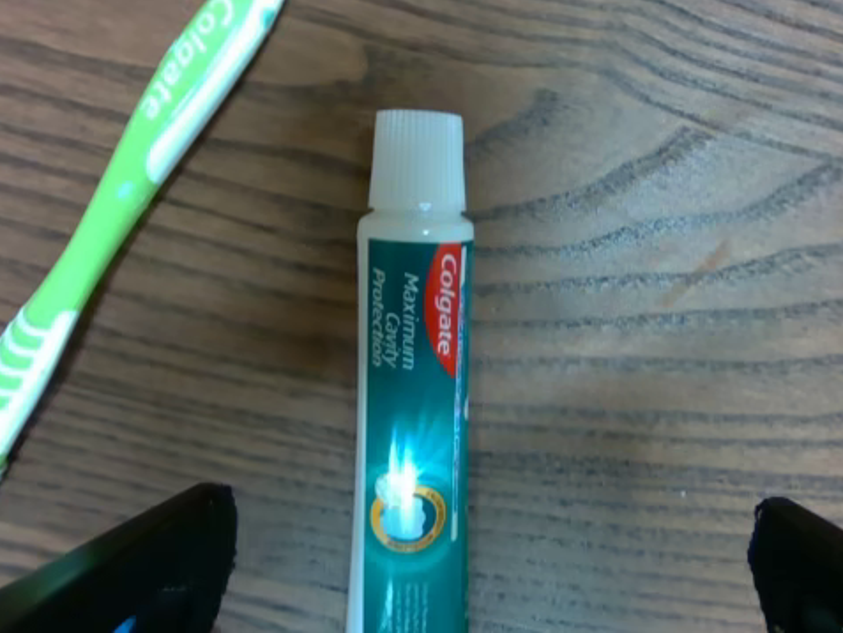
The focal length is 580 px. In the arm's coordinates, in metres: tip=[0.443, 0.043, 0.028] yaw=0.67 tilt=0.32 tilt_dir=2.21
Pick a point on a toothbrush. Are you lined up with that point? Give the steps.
Toothbrush: at (209, 57)
Spot straight below the gripper: (485, 442)
Gap right in the picture ≈ -0.055 m
Gap up in the picture ≈ 0.080 m
Picture right, in the arm's axes = (cos(yaw), sin(yaw)) = (cos(0.67), sin(0.67)) = (0.784, 0.621)
Picture up, in the arm's axes = (-sin(yaw), cos(yaw)) = (-0.621, 0.784)
Move = gap right * picture right + gap up * picture up = -0.055 * (0.784, 0.621) + 0.080 * (-0.621, 0.784) = (-0.093, 0.029) m
Target = tip + move = (0.443, 0.043) + (-0.093, 0.029) = (0.350, 0.072) m
Distance to move = sqrt((-0.093)^2 + 0.029^2) = 0.097 m
Lined up (within 0.02 m)? 0.097 >= 0.02, so no
